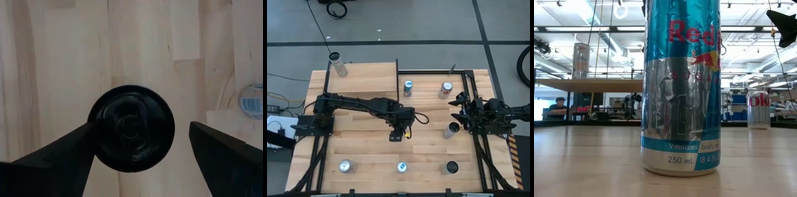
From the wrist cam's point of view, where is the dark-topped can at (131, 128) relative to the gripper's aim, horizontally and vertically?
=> Left: 0.009 metres; up: 0.002 metres
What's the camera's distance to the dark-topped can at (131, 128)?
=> About 0.108 metres
